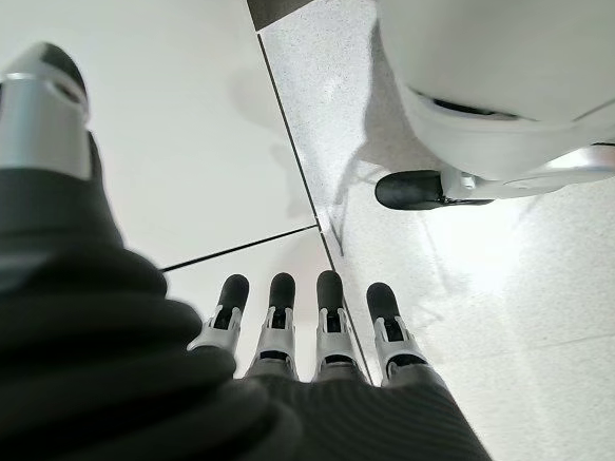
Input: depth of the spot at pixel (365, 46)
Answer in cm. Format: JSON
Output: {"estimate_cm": 56.9}
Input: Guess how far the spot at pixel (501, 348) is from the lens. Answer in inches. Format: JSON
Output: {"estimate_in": 22.2}
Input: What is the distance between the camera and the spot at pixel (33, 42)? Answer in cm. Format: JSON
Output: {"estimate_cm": 16.3}
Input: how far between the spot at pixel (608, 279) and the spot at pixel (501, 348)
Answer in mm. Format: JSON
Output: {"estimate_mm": 187}
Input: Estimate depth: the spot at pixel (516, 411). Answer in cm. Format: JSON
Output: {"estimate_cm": 56.6}
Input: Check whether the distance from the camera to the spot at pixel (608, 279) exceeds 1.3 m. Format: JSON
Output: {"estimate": false}
